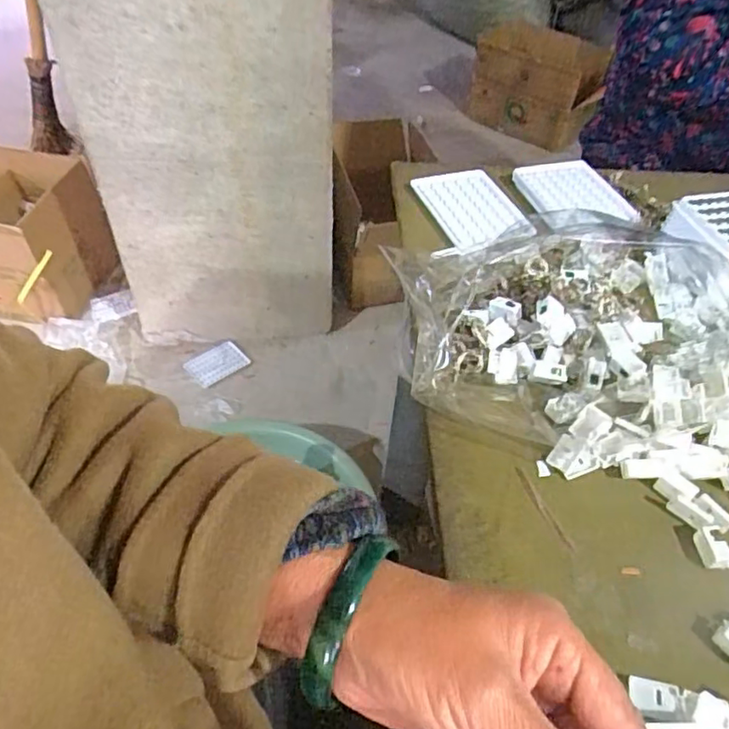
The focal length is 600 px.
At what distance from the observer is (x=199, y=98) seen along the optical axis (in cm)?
97.6

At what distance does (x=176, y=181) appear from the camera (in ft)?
3.64

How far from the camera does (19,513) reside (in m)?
0.19

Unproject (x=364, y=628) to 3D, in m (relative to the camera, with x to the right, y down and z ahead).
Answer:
(0.000, 0.096, 0.221)

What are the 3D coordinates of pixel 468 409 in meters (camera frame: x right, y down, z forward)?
(0.081, 0.035, 0.468)

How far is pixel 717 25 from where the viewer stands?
760 millimetres

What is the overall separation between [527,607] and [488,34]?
7.321 ft

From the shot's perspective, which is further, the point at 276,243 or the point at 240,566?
the point at 276,243

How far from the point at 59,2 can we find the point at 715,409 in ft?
3.22

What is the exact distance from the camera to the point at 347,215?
136.8cm

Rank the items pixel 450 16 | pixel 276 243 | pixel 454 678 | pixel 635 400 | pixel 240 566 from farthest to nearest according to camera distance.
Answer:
pixel 450 16 > pixel 276 243 > pixel 635 400 > pixel 240 566 > pixel 454 678

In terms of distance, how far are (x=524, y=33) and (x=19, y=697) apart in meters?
2.23

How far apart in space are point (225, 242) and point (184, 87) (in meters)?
0.32

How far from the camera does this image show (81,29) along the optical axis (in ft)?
2.93

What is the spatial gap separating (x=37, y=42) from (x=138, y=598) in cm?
147.8

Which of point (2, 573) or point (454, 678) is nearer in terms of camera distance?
point (2, 573)

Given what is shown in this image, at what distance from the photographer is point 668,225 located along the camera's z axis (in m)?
0.57

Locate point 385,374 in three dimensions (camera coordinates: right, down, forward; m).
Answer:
(0.049, 0.023, 1.397)

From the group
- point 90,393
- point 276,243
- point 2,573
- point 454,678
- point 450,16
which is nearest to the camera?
point 2,573

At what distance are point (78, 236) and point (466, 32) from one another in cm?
183.8

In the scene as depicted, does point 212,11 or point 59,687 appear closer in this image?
point 59,687

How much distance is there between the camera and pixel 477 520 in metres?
0.42

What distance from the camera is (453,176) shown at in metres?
0.68
